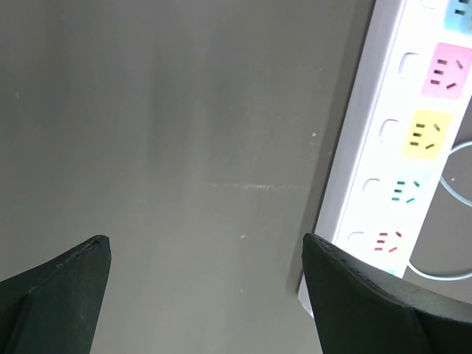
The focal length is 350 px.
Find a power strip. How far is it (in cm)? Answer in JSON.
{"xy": [420, 65], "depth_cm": 22.4}
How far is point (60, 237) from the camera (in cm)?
24.0
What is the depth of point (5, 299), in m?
0.08
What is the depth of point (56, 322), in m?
0.10
